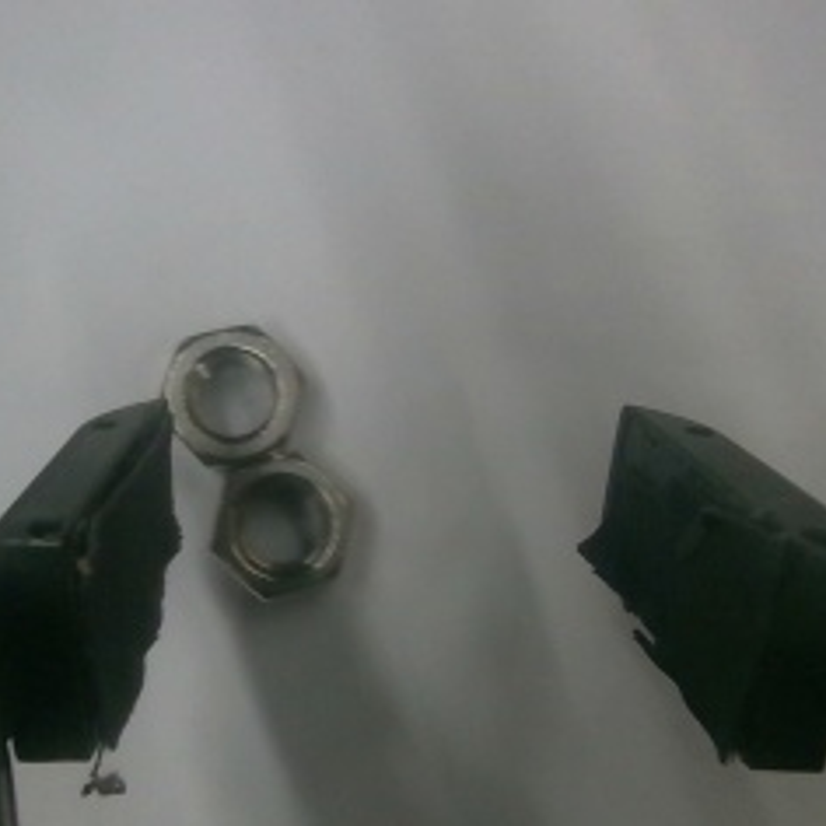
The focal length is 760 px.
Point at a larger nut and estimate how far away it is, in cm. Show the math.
Position in the image: (236, 386)
Edges: (217, 334), (254, 458)
Apparent size = √((254 - 217)² + (458 - 334)²) = 129 px
Physical size ≈ 2.1 cm
Depth = focal length × physical size / apparent size = 760 × 2.1 / 129 = 12.4 cm
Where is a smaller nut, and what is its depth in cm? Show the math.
Position in the image: (281, 537)
Edges: (213, 546), (347, 505)
Apparent size = √((347 - 213)² + (546 - 505)²) = 140 px
Physical size ≈ 2.2 cm
Depth = focal length × physical size / apparent size = 760 × 2.2 / 140 = 11.9 cm
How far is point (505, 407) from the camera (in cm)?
13.1
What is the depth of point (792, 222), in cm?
13.5
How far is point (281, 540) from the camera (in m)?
0.127
